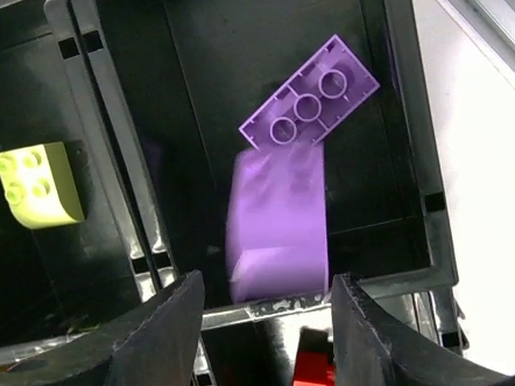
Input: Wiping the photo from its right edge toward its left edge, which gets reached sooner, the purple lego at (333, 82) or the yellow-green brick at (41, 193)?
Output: the purple lego
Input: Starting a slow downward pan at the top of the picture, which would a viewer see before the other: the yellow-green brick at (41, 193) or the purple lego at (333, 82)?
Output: the purple lego
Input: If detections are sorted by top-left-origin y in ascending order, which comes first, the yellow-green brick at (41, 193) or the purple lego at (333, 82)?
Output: the purple lego
